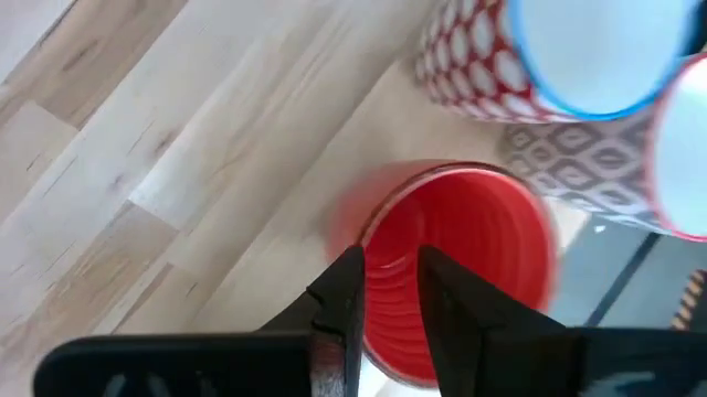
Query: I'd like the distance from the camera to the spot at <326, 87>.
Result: 25.4 centimeters.
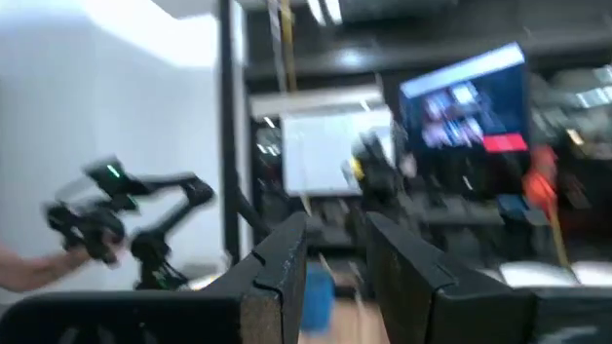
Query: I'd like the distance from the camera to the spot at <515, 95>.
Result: 100.8 centimeters.
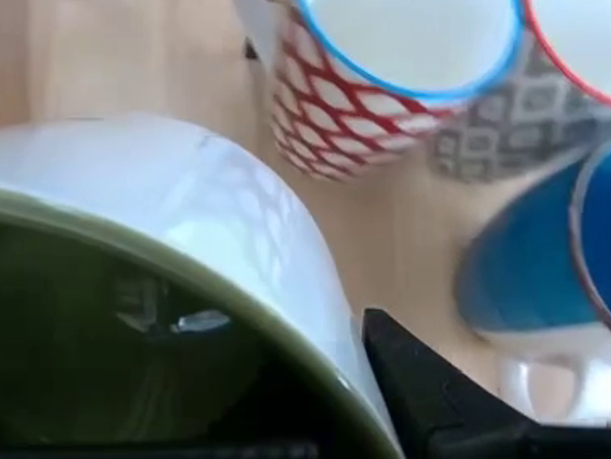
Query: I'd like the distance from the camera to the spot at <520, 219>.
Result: 21.0 centimeters.
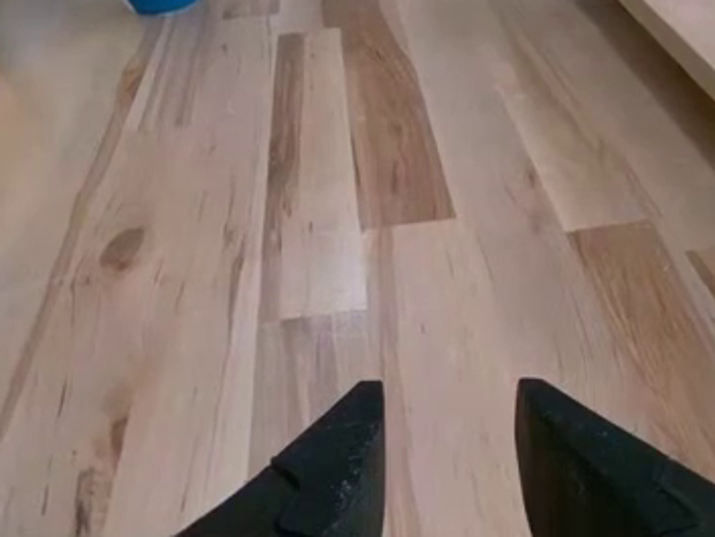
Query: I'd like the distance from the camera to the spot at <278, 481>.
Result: 7.0 centimeters.
